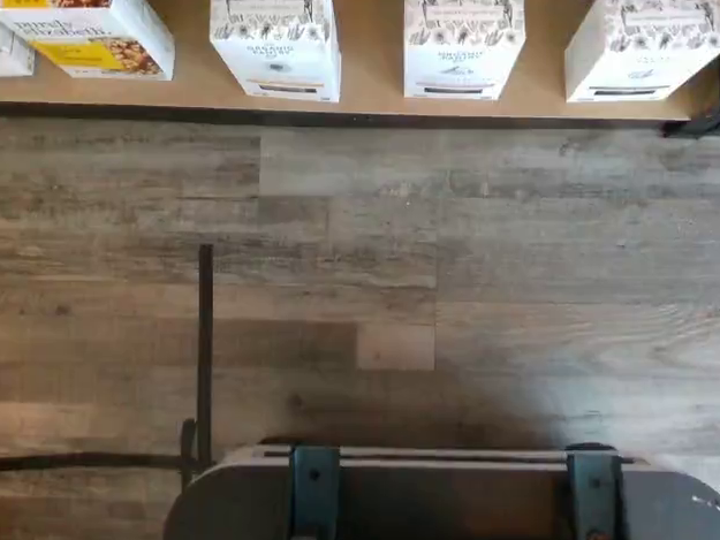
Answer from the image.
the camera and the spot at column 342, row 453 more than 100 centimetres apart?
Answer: No.
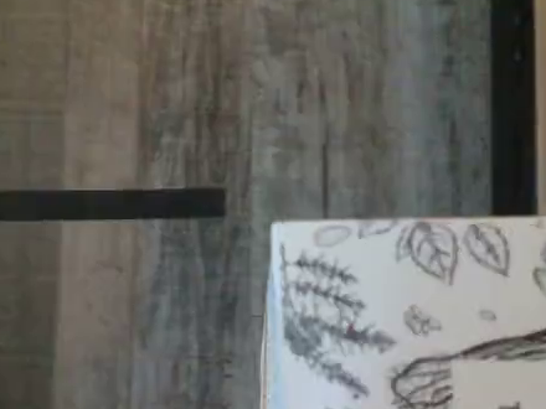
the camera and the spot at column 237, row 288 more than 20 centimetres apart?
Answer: Yes.
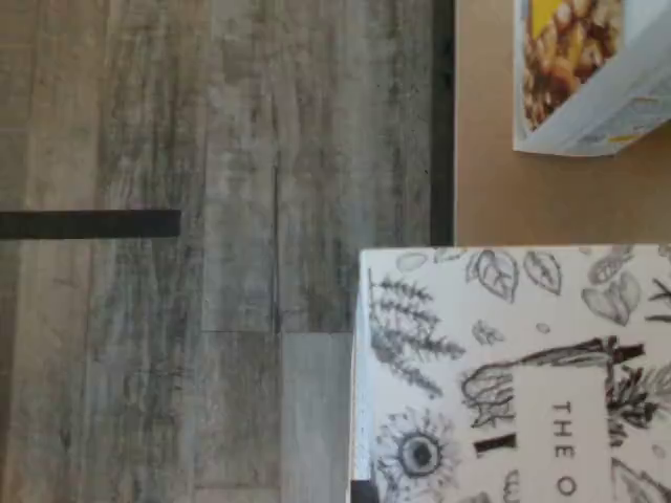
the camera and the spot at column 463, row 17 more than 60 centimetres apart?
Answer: No.
